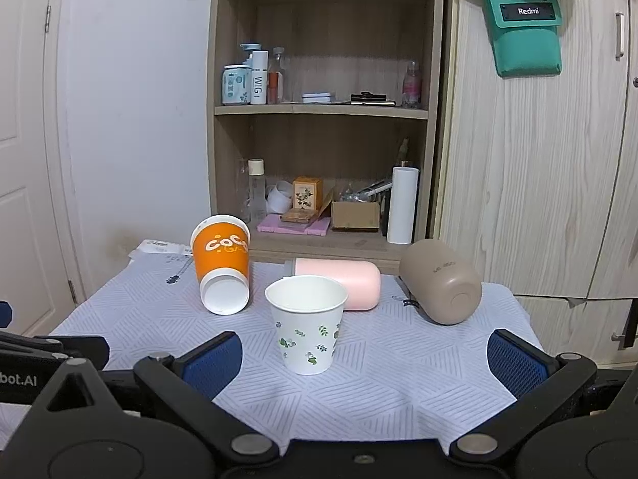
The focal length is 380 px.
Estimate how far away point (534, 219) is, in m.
0.737
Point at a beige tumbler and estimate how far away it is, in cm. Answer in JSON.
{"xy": [446, 287], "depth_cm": 42.9}
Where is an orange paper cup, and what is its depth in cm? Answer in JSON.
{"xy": [221, 238], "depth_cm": 47.7}
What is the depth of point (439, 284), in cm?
43.2
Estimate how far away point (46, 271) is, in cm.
111.5
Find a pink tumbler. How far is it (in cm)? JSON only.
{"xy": [358, 275], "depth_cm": 45.3}
